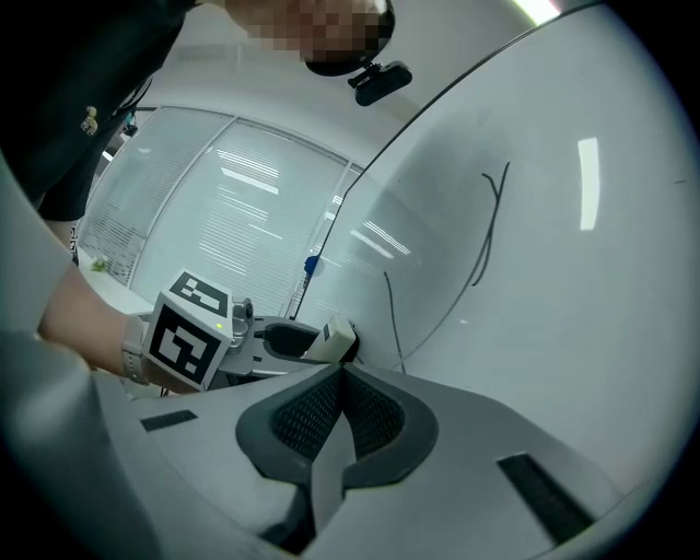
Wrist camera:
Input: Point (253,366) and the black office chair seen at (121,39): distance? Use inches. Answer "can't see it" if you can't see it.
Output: can't see it
